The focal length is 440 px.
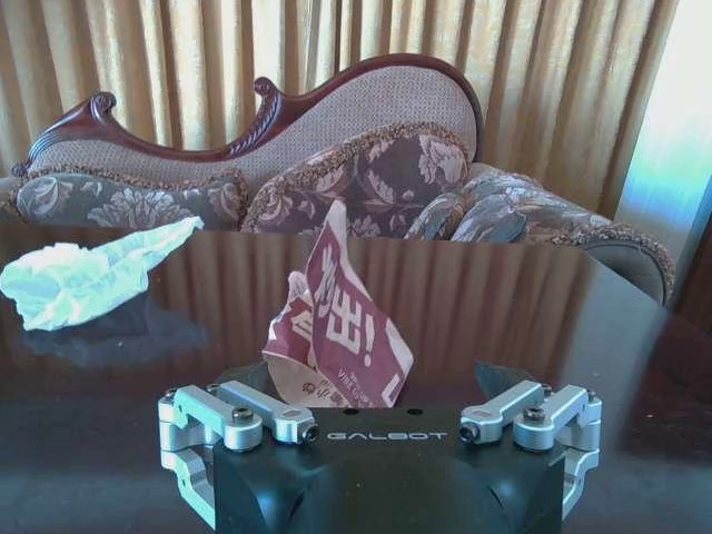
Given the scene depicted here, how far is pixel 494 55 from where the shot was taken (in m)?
2.018

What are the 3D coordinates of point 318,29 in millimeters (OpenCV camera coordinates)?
(-145, -1067, 1913)

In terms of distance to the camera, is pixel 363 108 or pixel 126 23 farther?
pixel 126 23

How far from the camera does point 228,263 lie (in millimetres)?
409

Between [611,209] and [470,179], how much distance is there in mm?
1329

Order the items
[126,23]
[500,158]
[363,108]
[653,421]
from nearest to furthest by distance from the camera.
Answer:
1. [653,421]
2. [363,108]
3. [126,23]
4. [500,158]

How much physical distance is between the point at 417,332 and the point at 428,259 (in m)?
0.152

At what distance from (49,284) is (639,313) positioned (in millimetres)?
468

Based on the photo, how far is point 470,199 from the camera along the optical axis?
4.218 feet

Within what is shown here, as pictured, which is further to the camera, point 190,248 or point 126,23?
point 126,23

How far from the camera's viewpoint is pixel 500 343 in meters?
0.318

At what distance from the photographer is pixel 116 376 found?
25.2 cm

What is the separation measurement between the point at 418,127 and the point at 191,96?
46.47 inches

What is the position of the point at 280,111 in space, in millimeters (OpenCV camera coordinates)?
(-255, -574, 1569)

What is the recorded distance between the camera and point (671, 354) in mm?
317

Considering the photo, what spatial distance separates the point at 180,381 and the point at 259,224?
1.158m

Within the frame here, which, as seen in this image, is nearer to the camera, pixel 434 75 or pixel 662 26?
pixel 434 75

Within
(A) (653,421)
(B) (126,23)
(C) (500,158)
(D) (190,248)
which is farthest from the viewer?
(C) (500,158)

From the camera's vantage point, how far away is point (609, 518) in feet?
0.631

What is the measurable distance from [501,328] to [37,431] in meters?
0.301

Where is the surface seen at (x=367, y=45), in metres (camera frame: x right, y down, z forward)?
(0.075, -1.038, 1.990)

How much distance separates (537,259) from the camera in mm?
482

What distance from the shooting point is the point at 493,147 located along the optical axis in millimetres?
2202
